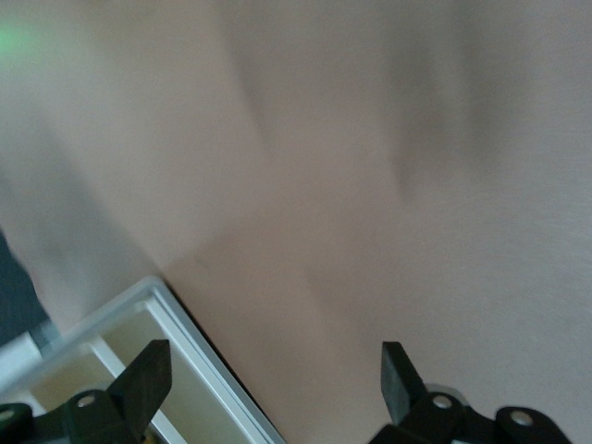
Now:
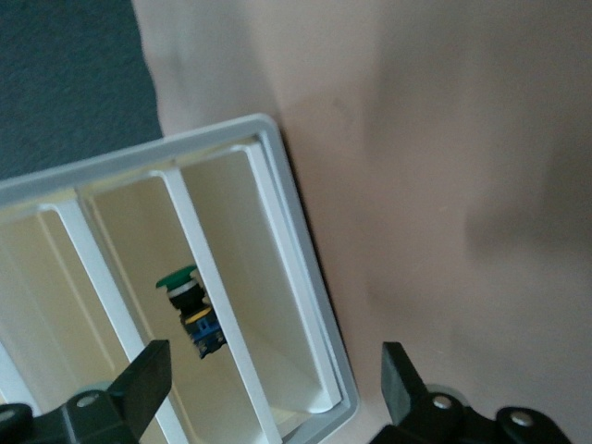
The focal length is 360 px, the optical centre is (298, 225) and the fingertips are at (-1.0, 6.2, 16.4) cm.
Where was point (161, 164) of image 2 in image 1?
[87, 339]
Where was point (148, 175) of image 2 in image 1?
[79, 351]
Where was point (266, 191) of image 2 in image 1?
[173, 333]
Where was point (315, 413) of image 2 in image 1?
out of view
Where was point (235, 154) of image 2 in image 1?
[140, 312]
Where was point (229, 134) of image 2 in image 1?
[132, 299]
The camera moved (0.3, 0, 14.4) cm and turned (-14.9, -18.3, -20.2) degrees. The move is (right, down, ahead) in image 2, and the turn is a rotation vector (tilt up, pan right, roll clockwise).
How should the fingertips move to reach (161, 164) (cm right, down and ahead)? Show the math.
Match in image 1: (87, 339)
Lens distortion: small
Corrected for the turn = (87, 339) rotated by (14.9, 18.3, 20.2) degrees = (216, 186)
Shift in x = 216 − 161 = 55 px
Pixels from centre = 216 − 298 = -82 px
Depth = (focal length × move right − pixels from centre × move ahead) / shift = (360 × 0.3 − (-82) × 14.4) / 55 = (108 − (-1180.8)) / 55 = 1288.8 / 55 = 23.4 cm
Right of the camera = (x − centre x) × depth / focal length = (161 − 298) × 23.4 / 360 = -8.9 cm
Down from the camera = (y − centre y) × depth / focal length = (164 − 225) × 23.4 / 360 = -4.0 cm
From the fingertips = (right, down, depth) − fingertips = (-8.9, -4.0, 23.4) − (-1.0, 6.2, 16.4) = (-7.9, -10.2, 7.0) cm
Between the fingers? no
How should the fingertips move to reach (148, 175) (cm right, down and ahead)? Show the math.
Match in image 1: (79, 351)
Lens distortion: small
Corrected for the turn = (79, 351) rotated by (14.9, 18.3, 20.2) degrees = (208, 193)
Shift in x = 208 − 148 = 60 px
Pixels from centre = 208 − 298 = -90 px
Depth = (focal length × move right − pixels from centre × move ahead) / shift = (360 × 0.3 − (-90) × 14.4) / 60 = (108 − (-1296)) / 60 = 1404 / 60 = 23.4 cm
Right of the camera = (x − centre x) × depth / focal length = (148 − 298) × 23.4 / 360 = -9.8 cm
Down from the camera = (y − centre y) × depth / focal length = (175 − 225) × 23.4 / 360 = -3.2 cm
From the fingertips = (right, down, depth) − fingertips = (-9.8, -3.2, 23.4) − (-1.0, 6.2, 16.4) = (-8.8, -9.4, 7.0) cm
Between the fingers? no
